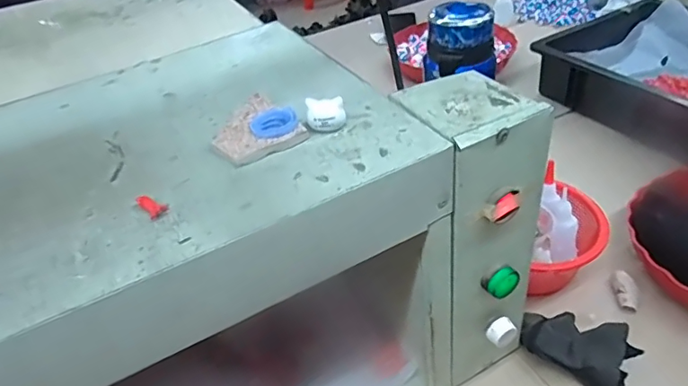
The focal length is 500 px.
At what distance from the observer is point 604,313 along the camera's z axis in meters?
0.535

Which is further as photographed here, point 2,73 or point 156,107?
point 2,73

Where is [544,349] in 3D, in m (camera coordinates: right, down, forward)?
(0.195, 0.152, 0.486)

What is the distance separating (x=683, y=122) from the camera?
67.7 centimetres

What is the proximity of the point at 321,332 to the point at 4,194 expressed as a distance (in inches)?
11.63

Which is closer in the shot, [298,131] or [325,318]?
[298,131]

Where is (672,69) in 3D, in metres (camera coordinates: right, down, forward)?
(0.576, -0.217, 0.879)

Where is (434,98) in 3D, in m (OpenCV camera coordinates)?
(0.065, -0.068, 0.360)

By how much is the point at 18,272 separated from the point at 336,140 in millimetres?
194

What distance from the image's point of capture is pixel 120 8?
598mm

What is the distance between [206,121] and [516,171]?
227 millimetres

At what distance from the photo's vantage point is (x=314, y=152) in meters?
0.321

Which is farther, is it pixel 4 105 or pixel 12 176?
pixel 4 105

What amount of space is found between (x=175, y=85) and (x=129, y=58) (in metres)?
0.098

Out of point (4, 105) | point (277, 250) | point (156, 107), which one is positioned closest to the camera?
point (277, 250)

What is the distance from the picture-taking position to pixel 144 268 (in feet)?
0.850

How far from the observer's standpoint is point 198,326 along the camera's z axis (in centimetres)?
28.1

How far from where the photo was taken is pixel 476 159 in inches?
12.97

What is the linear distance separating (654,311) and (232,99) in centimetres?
47.7

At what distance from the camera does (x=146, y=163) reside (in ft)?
1.091

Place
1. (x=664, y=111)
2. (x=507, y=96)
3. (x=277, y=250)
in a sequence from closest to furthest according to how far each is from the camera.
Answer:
(x=277, y=250)
(x=507, y=96)
(x=664, y=111)

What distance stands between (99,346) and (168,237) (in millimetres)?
66

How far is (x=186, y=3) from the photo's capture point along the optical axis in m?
0.592
